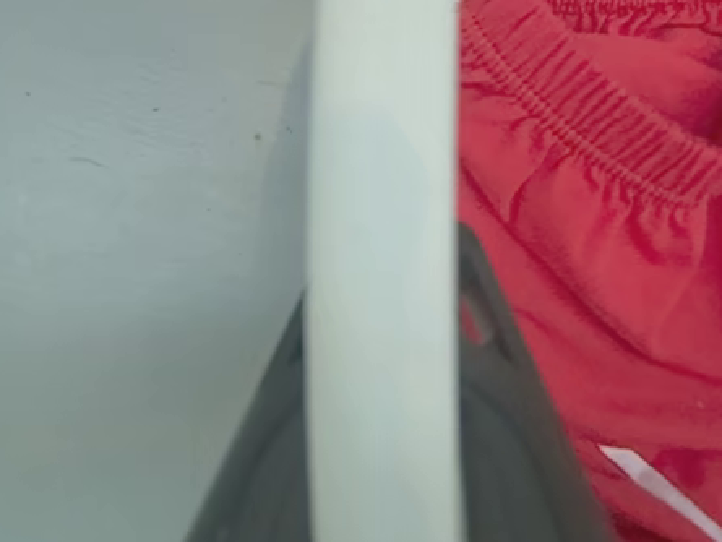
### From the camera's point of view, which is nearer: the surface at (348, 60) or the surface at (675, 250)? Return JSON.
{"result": "surface at (348, 60)"}

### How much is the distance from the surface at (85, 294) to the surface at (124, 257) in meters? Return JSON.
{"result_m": 0.014}

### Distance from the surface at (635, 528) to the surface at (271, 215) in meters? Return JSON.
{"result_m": 0.123}

